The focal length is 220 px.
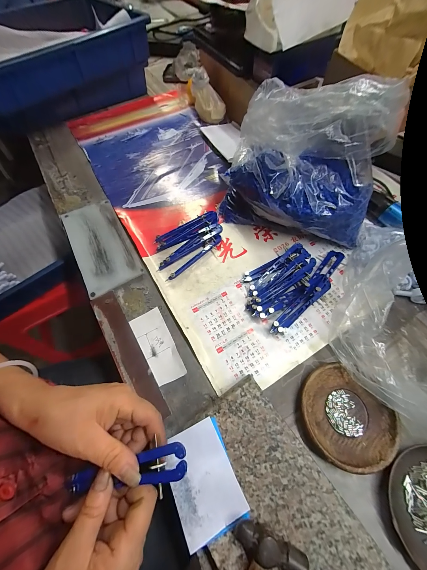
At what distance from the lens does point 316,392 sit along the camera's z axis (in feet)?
0.939

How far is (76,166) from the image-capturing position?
50.4 cm

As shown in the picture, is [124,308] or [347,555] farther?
[124,308]

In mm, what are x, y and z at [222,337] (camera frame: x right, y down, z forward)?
(14, 78, 325)

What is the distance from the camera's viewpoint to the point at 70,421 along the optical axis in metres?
0.191

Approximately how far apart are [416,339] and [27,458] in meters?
0.493

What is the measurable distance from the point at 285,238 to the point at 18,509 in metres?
0.458

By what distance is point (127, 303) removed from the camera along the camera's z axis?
349mm

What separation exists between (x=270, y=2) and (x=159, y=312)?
1.758ft

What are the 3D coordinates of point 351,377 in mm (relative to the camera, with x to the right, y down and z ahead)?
(182, 122, 291)

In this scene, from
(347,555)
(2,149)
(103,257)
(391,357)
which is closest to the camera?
(347,555)

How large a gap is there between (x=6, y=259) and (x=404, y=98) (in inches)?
34.16

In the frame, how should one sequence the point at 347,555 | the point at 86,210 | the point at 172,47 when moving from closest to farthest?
the point at 347,555 → the point at 86,210 → the point at 172,47

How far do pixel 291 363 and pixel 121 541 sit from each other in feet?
0.800

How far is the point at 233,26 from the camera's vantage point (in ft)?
1.428

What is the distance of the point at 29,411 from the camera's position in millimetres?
193

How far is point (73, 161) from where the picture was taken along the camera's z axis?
1.678 ft

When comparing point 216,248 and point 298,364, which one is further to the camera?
point 216,248

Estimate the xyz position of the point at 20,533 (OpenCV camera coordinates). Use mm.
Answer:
(-149, 191, 170)

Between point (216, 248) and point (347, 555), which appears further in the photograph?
point (216, 248)

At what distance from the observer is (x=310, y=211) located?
32.7 cm

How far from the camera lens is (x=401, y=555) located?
0.224 meters

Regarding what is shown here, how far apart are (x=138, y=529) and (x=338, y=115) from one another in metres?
0.463
